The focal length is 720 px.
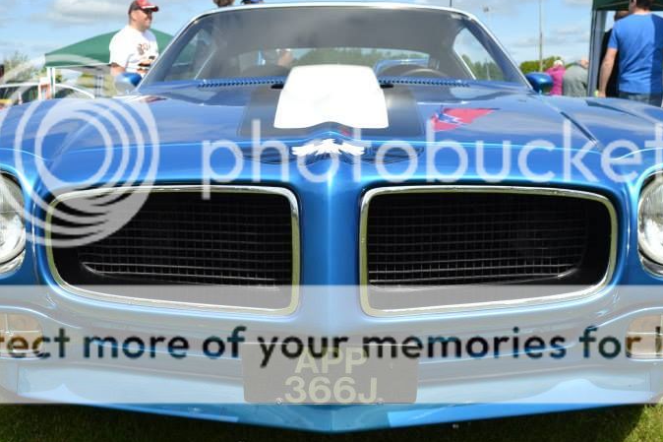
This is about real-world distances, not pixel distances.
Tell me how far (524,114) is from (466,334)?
28.3 inches

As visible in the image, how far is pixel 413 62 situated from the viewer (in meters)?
3.00

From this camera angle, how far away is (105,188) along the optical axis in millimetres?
1567

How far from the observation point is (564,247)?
5.56 ft

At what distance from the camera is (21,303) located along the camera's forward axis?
1.69 m

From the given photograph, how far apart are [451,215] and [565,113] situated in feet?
2.19

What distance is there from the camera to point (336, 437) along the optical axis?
6.70 feet

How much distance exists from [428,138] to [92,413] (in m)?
1.32

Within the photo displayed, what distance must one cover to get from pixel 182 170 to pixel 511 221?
749 mm

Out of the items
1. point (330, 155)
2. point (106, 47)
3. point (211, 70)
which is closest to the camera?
point (330, 155)

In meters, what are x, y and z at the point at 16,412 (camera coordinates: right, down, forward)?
(-0.95, 0.58, 2.21)

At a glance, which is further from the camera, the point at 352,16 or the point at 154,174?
the point at 352,16

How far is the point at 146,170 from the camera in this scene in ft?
5.17

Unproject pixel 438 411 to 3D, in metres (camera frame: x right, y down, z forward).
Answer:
(0.24, 0.44, 1.67)

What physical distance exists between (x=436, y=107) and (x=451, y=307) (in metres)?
0.68

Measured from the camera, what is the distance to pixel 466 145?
1.62 meters

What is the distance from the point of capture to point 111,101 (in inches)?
89.5

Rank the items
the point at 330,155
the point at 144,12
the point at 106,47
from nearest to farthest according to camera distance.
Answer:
1. the point at 330,155
2. the point at 144,12
3. the point at 106,47

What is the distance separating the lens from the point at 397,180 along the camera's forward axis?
4.93ft

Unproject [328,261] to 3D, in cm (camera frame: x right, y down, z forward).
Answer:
(-1, 8, 152)

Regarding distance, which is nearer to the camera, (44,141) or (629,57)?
(44,141)

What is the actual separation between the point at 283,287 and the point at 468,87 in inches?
52.6

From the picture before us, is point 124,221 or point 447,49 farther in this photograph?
point 447,49
